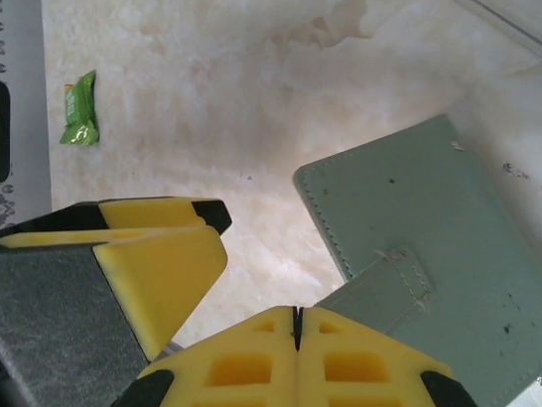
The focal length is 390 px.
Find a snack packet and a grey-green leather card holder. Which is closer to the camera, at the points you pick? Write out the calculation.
Snack packet: at (81, 131), depth ~ 46.4 cm
Grey-green leather card holder: at (441, 270), depth ~ 14.0 cm
Depths: 14.0 < 46.4
Closer: grey-green leather card holder
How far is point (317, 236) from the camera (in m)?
0.26
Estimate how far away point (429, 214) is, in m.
0.15
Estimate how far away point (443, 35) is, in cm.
19.7
